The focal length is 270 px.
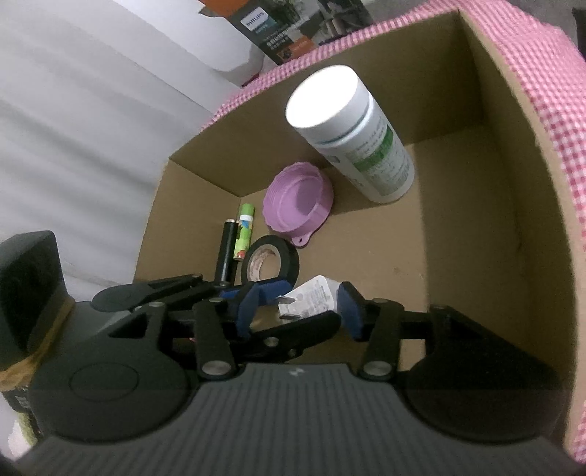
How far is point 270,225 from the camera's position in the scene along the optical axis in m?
0.249

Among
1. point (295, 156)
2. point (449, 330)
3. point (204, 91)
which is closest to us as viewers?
point (449, 330)

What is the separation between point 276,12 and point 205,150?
850 mm

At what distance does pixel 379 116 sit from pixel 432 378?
130 mm

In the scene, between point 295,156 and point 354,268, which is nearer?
point 354,268

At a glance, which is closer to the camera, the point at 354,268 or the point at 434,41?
the point at 434,41

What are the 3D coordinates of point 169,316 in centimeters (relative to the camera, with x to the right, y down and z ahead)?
(-4.5, 3.1, 8.5)

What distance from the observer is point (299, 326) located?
0.436ft

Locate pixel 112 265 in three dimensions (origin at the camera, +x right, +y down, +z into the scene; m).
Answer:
(-0.809, 0.164, 1.000)

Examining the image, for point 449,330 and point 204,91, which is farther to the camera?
point 204,91

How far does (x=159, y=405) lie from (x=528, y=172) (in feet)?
0.534

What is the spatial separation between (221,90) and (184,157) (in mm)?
1218

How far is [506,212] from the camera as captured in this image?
13.9 cm

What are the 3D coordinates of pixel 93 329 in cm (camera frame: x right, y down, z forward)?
(-12.2, 6.1, 12.3)

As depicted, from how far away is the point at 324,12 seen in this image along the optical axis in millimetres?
746

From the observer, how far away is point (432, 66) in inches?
5.06

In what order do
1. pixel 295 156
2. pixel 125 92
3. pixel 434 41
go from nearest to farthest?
pixel 434 41, pixel 295 156, pixel 125 92

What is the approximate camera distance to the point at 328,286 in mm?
155

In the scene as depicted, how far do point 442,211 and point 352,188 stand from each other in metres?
0.081

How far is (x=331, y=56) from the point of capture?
14.1 centimetres

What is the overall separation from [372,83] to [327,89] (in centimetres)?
4.8

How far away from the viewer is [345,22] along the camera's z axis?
78.0 cm

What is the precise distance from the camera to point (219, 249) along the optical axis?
307mm
